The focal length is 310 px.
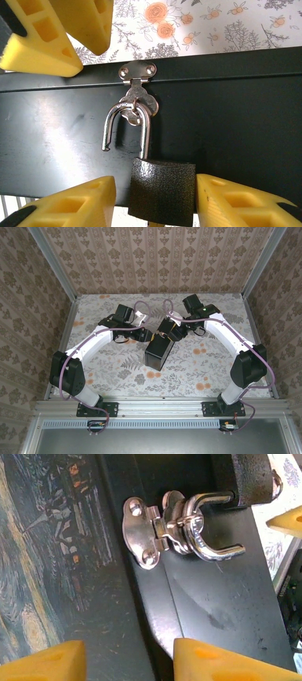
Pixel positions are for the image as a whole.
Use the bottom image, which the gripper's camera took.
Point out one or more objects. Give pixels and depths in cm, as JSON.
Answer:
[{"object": "lid", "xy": [11, 509], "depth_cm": 14.2}]

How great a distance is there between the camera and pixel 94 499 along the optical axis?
94 millimetres

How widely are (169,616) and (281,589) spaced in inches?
17.80

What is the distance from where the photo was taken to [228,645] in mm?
121

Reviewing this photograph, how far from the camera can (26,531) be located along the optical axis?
0.136 metres

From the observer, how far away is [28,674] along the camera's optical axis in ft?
0.232

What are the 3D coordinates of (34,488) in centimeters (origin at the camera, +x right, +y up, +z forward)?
(-4.8, 3.2, 12.0)

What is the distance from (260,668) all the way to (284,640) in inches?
3.29

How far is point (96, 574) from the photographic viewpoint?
103 mm

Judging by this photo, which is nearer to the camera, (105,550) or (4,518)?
(105,550)

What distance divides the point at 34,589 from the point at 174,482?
0.084 metres

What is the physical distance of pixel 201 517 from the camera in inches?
4.16

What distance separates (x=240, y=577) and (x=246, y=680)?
6.2cm

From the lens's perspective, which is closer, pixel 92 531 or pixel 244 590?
pixel 92 531

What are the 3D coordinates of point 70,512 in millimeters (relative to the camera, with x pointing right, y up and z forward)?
(-29, 19, 105)

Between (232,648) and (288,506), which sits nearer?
(232,648)

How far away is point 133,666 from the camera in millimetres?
100

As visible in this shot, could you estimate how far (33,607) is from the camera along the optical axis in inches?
5.92
